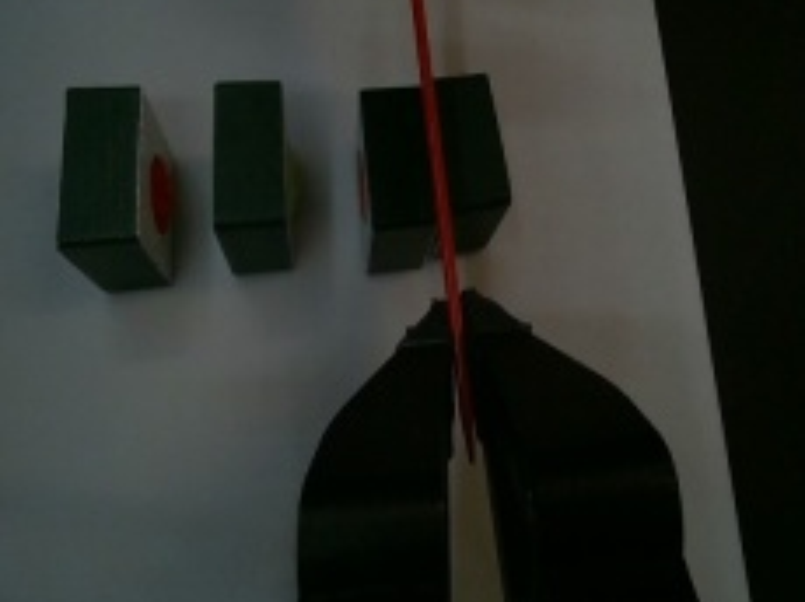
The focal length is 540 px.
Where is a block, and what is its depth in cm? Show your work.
Pixel: (117, 194)
Edge pixels: (61, 190), (173, 190)
Span in pixels = 173 - 61 = 112 px
True span ≈ 3.1 cm
Depth = focal length × true span / span in pixels = 540 × 3.1 / 112 = 14.9 cm
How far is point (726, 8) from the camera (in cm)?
23.4
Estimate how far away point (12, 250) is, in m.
0.164
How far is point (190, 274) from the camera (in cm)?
17.1
